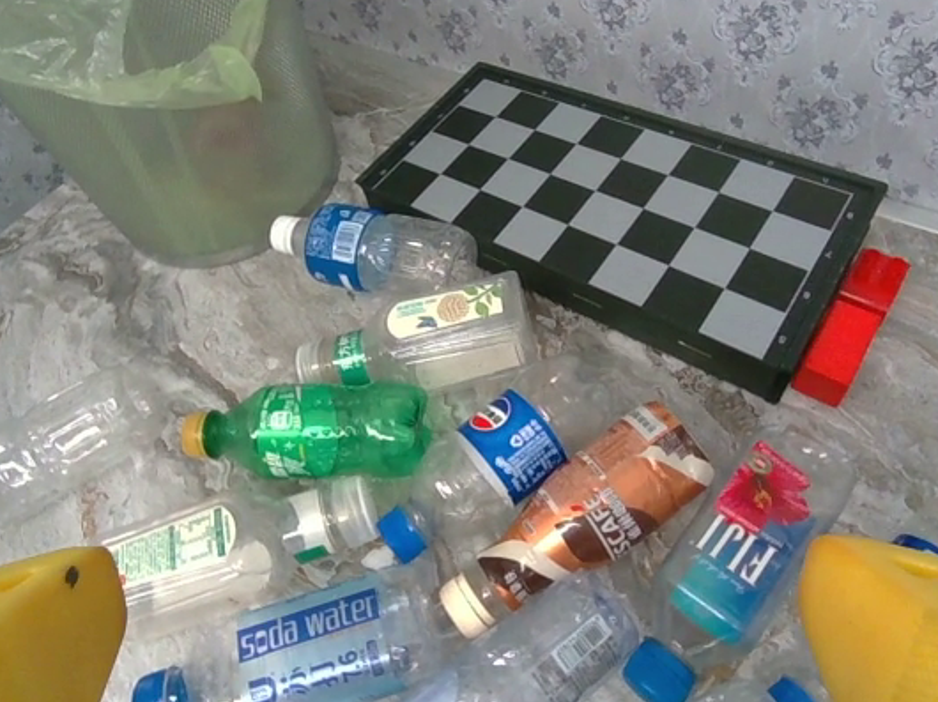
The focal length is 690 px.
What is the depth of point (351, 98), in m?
0.72
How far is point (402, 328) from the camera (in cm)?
45.3
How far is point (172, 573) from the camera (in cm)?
37.8
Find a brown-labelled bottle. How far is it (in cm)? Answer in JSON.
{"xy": [593, 517], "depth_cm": 36.5}
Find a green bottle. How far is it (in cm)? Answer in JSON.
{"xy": [319, 428], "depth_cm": 42.0}
